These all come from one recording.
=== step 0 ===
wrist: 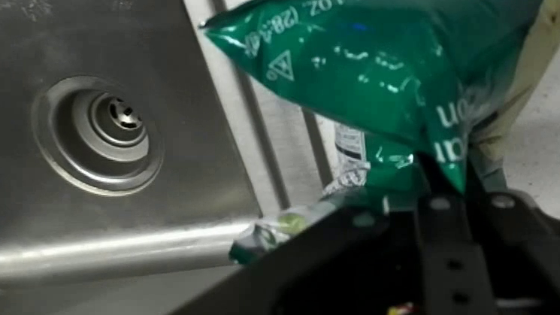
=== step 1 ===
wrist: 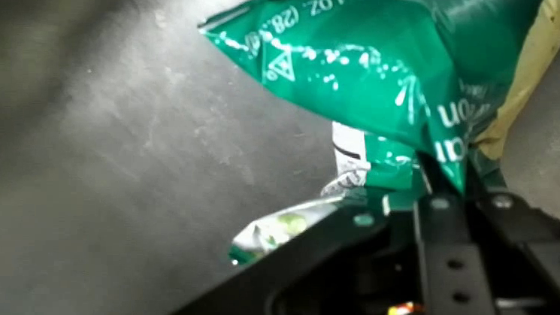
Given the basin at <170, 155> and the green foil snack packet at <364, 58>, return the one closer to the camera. the green foil snack packet
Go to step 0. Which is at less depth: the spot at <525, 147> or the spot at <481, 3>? the spot at <481, 3>
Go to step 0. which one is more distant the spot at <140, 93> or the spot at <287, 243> the spot at <140, 93>
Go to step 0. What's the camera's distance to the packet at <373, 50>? 12.1 centimeters
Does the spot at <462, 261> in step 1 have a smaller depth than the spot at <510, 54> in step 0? yes
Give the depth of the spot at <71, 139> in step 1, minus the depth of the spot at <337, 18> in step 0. 12.5 centimeters
